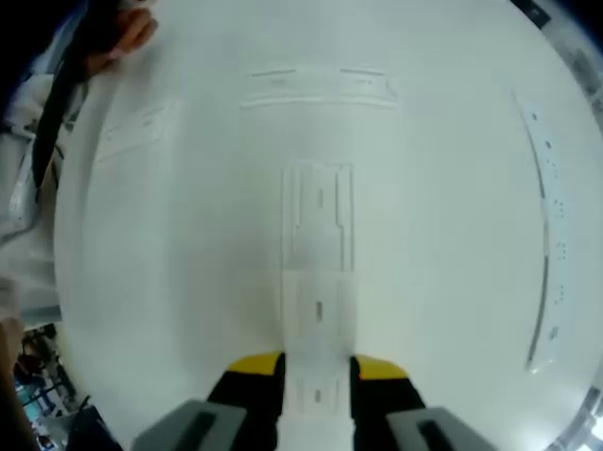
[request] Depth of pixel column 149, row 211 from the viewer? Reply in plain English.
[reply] From the viewpoint of this photo, pixel column 149, row 211 is 12.9 centimetres away.
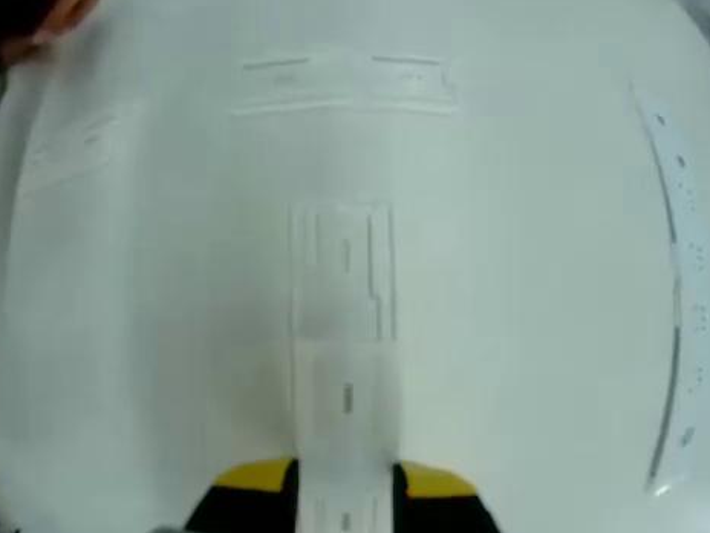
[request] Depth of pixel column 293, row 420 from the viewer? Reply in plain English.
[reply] From the viewpoint of this photo, pixel column 293, row 420 is 11.2 centimetres away.
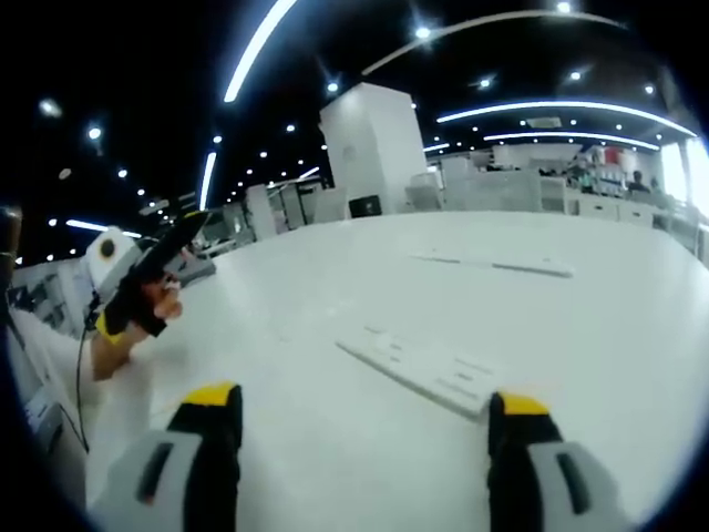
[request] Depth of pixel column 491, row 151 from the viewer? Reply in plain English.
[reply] From the viewpoint of this photo, pixel column 491, row 151 is 445.1 centimetres away.
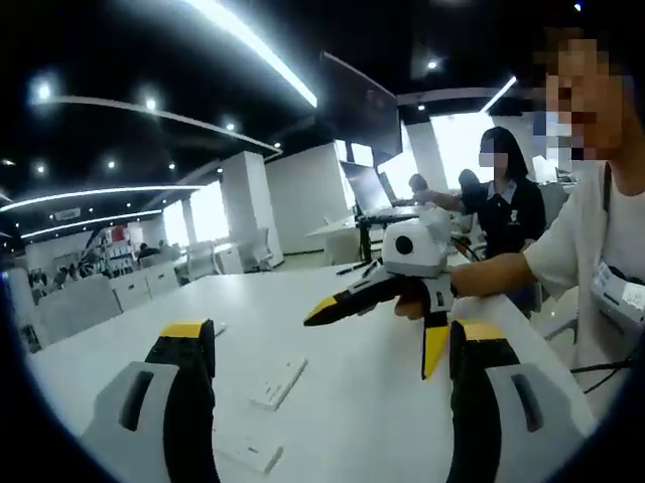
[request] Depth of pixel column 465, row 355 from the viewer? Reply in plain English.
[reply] From the viewpoint of this photo, pixel column 465, row 355 is 6.8 centimetres away.
